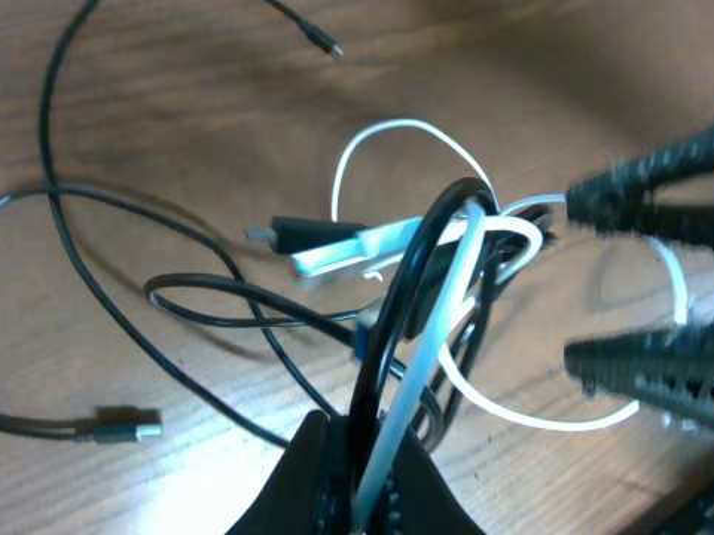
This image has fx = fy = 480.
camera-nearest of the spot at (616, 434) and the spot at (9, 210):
The spot at (9, 210)
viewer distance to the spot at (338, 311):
30.4 cm
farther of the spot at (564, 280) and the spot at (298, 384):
The spot at (564, 280)
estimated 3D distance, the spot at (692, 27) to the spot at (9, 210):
53.2 cm
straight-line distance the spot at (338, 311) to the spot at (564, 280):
17.3 cm
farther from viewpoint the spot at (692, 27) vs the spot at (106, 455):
The spot at (692, 27)
